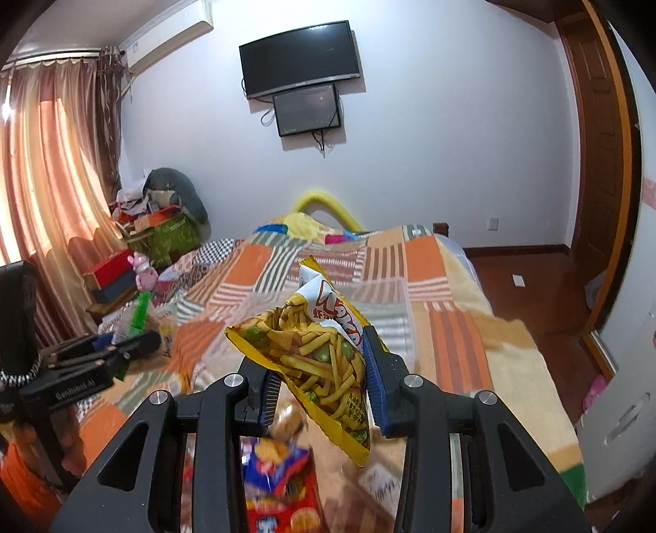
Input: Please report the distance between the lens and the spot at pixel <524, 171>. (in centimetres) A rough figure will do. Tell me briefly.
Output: 125 cm or so.
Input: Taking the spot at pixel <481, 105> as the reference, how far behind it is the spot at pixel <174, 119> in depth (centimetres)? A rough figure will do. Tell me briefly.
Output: The spot at pixel <174, 119> sits 33 cm further back.
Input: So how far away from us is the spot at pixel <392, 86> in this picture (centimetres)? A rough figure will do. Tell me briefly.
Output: The camera is 119 cm from the spot at pixel <392, 86>.
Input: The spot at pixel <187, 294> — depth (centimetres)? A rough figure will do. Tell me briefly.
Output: Roughly 71 cm.
